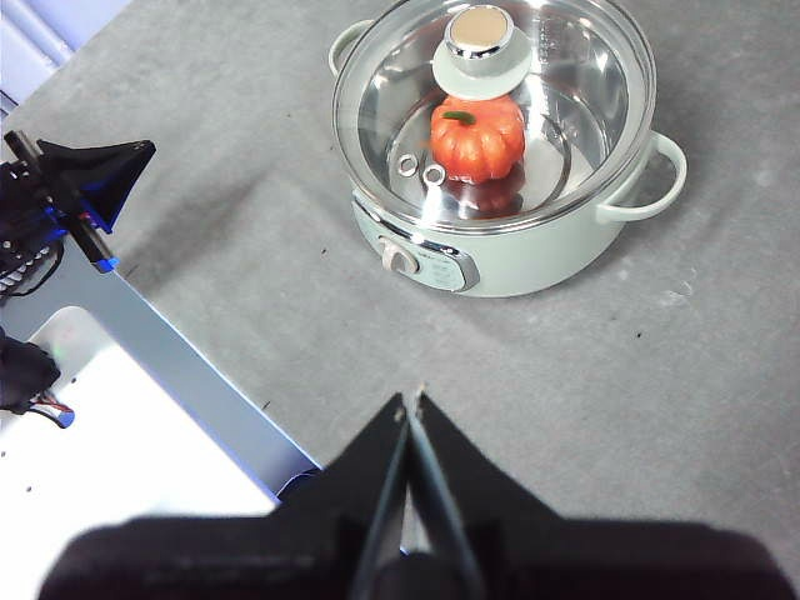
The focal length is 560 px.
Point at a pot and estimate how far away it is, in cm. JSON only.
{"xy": [525, 256], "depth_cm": 41.4}
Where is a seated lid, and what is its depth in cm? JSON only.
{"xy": [494, 113], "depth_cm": 44.5}
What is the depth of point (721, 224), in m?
0.494
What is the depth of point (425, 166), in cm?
52.5
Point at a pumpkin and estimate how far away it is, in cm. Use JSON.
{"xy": [475, 139], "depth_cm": 44.8}
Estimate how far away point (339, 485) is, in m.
0.086
